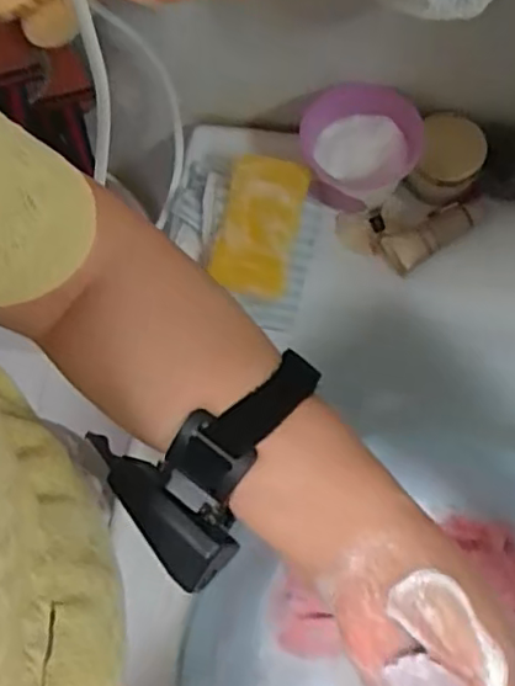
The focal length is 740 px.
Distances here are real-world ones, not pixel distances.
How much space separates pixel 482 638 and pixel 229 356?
156 millimetres

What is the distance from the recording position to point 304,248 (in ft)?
1.804

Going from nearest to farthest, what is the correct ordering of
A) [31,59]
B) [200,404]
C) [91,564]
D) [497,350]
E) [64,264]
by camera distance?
[64,264]
[200,404]
[91,564]
[31,59]
[497,350]

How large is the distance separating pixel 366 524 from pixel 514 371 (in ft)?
1.008

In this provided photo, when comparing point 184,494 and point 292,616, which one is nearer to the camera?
point 184,494

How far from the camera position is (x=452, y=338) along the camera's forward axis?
59.3cm

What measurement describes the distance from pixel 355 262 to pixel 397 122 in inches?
4.40

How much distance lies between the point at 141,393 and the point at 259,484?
67mm

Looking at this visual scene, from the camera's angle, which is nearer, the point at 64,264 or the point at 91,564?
the point at 64,264

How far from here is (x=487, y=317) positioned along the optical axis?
1.912 feet

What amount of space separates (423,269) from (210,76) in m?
0.226

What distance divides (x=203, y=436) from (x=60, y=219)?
114 mm

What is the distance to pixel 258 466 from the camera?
33.4 cm

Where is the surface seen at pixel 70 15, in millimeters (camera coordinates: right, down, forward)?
(-113, -199, 442)

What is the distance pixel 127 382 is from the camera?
342 mm

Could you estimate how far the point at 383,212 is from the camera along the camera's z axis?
1.849 ft

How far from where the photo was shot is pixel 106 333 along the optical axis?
0.333 metres

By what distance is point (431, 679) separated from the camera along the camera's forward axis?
329 millimetres

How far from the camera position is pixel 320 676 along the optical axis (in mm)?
571

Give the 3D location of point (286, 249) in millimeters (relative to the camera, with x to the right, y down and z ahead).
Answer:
(22, -70, 545)

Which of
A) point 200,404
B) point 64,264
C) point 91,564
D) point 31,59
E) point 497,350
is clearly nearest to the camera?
point 64,264

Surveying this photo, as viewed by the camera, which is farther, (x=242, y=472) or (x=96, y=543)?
(x=96, y=543)

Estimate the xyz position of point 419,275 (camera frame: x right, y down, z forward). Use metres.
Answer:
(0.129, -0.054, 0.581)
